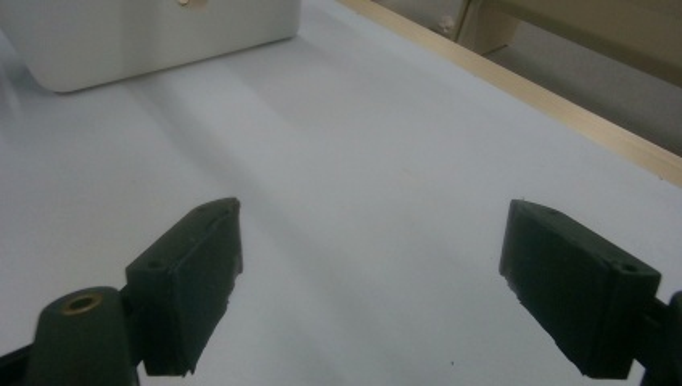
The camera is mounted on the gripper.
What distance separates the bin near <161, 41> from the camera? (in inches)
12.5 in.

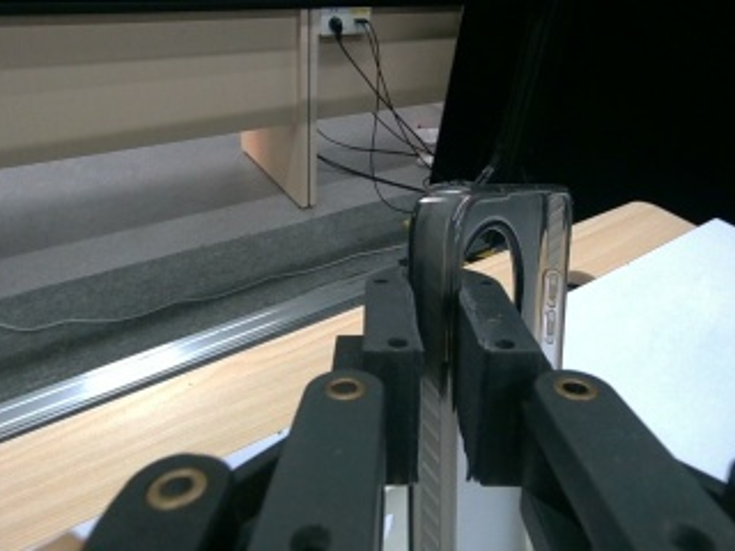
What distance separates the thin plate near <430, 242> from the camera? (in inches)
4.0 in.

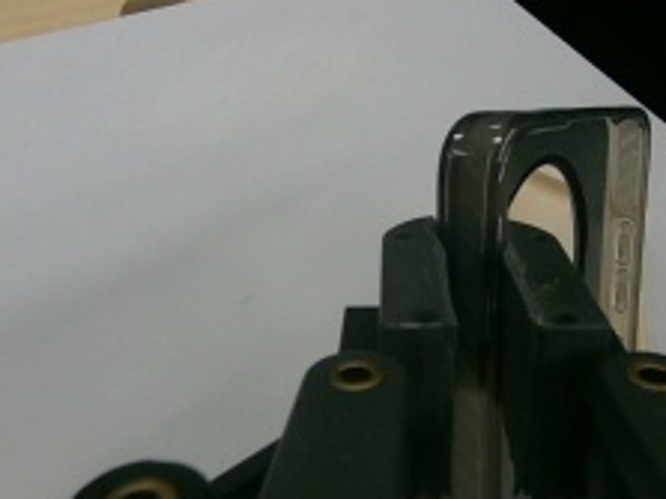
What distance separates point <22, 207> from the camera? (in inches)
11.3 in.

